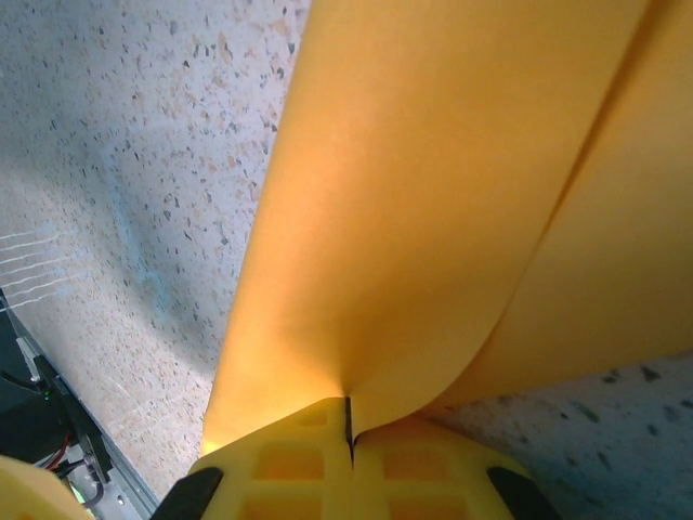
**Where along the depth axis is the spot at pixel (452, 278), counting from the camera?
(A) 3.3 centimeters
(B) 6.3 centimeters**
B

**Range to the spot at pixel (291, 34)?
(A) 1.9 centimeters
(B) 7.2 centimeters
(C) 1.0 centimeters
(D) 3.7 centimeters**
B

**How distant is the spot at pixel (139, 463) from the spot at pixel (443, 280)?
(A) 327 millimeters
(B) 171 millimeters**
A

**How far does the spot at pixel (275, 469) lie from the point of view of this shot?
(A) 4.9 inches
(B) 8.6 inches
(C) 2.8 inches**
C

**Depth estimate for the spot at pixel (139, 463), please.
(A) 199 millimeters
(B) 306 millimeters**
B

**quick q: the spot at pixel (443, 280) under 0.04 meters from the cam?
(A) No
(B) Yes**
A

